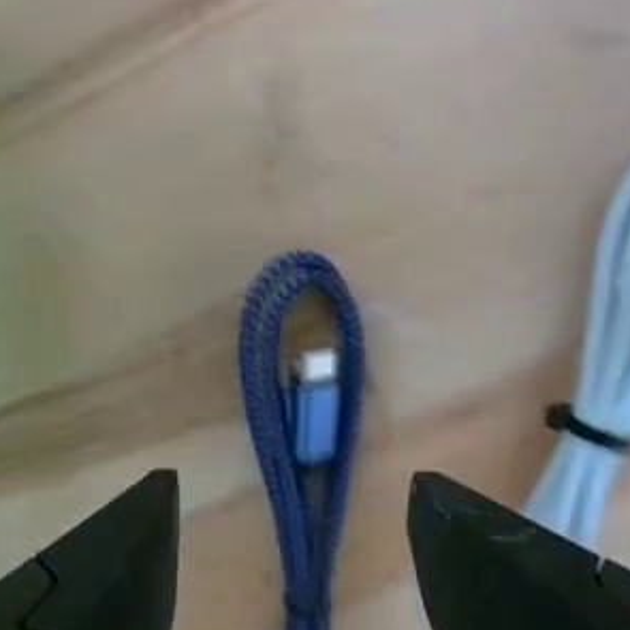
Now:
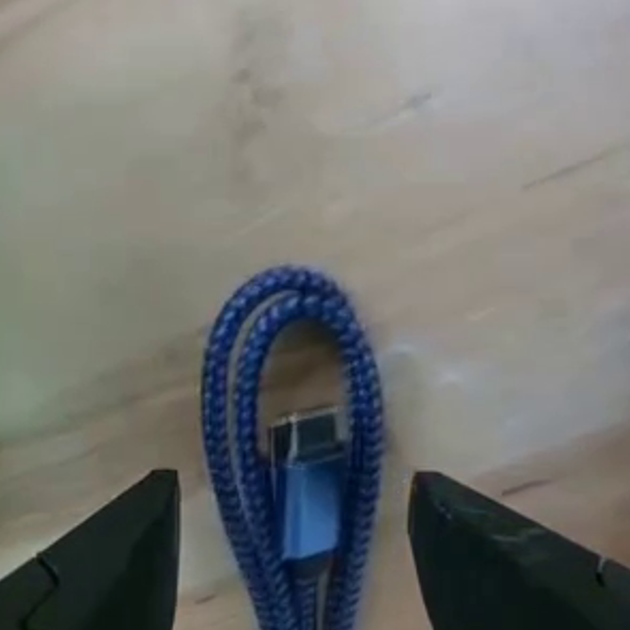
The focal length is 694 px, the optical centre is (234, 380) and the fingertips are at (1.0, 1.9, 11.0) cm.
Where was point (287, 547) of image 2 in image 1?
[299, 453]
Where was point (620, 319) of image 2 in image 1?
[523, 286]
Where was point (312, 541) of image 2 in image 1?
[318, 449]
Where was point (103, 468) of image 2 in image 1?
[155, 405]
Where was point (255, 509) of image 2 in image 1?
[276, 427]
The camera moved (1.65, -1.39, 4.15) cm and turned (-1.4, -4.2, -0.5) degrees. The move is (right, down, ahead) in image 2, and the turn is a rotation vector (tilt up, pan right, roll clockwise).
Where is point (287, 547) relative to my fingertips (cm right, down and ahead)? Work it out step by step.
Match in image 1: (299, 453)
Lens distortion: small
Corrected for the turn = (299, 453) rotated by (1.4, 4.2, 0.5) degrees = (350, 437)
Shift in y = 437 - 547 = -110 px
Pixels from centre = 437 - 380 = 57 px
Depth = (focal length × move down - pixels from centre × move ahead) / shift = (694 × (-1.39) - 57 × 4.15) / (-110) = (-964.66 - 236.55) / (-110) = -1201.21 / (-110) = 10.9 cm
Right of the camera = (x - centre x) × depth / focal length = (287 - 234) × 10.9 / 694 = 0.8 cm
Down from the camera = (y - centre y) × depth / focal length = (547 - 380) × 10.9 / 694 = 2.6 cm
Offset = (right, down, depth) - fingertips = (0.8, 2.6, 10.9) - (1.0, 1.9, 11.0) = (-0.2, 0.7, -0.1) cm
If I closed now, would that point be between the fingertips? yes
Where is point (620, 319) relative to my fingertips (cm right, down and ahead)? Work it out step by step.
Match in image 1: (523, 286)
Lens distortion: small
Corrected for the turn = (523, 286) rotated by (1.4, 4.2, 0.5) degrees = (587, 268)
Shift in y = 268 - 319 = -51 px
Pixels from centre = 268 - 380 = -112 px
Depth = (focal length × move down - pixels from centre × move ahead) / shift = (694 × (-1.39) - (-112) × 4.15) / (-51) = (-964.66 - (-464.8)) / (-51) = -499.86 / (-51) = 9.8 cm
Right of the camera = (x - centre x) × depth / focal length = (620 - 234) × 9.8 / 694 = 5.5 cm
Down from the camera = (y - centre y) × depth / focal length = (319 - 380) × 9.8 / 694 = -0.9 cm
Offset = (right, down, depth) - fingertips = (5.5, -0.9, 9.8) - (1.0, 1.9, 11.0) = (4.5, -2.8, -1.2) cm
If I closed now, would that point be between the fingertips? no
